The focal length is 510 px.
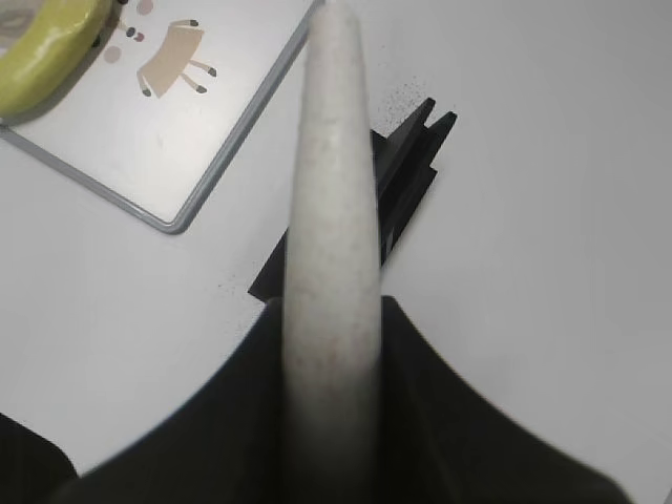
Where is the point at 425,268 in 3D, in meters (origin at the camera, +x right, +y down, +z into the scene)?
(0.069, 0.028, 0.407)

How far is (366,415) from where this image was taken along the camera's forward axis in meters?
0.09

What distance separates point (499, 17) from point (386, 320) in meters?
0.39

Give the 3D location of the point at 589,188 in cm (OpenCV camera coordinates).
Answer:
(20.5, -3.6, 42.3)

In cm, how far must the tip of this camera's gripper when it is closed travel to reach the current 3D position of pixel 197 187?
29.0

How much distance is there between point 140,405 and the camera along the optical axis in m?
0.38

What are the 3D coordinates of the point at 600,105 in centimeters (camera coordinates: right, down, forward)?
(21.5, -10.4, 42.6)

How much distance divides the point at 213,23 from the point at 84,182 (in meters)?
0.15

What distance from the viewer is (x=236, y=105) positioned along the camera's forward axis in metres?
0.39

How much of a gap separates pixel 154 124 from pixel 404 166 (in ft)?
0.66

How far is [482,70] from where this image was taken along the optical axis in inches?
16.40

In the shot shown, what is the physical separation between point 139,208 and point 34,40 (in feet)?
0.42

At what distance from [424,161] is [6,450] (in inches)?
13.66

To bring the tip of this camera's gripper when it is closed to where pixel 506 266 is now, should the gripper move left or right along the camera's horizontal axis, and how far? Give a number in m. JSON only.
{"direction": "right", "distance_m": 0.136}

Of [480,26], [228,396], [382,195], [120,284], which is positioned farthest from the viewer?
[480,26]

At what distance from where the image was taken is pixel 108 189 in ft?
1.24

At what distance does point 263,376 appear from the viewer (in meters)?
0.08

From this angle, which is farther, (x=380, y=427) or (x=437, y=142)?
(x=437, y=142)

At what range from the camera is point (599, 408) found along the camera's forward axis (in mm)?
421

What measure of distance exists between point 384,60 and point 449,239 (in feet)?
0.50

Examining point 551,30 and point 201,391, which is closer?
point 201,391

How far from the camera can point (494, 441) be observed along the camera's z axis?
2.63 inches

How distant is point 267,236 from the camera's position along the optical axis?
1.295 feet

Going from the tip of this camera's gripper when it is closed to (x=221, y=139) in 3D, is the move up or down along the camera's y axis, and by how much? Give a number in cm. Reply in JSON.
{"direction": "up", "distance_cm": 9.6}

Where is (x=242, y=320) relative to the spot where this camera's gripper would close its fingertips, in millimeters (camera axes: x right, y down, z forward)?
(-72, 41, 269)

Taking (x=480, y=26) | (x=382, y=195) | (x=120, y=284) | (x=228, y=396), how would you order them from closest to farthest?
1. (x=228, y=396)
2. (x=382, y=195)
3. (x=120, y=284)
4. (x=480, y=26)

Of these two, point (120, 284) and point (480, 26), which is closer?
point (120, 284)
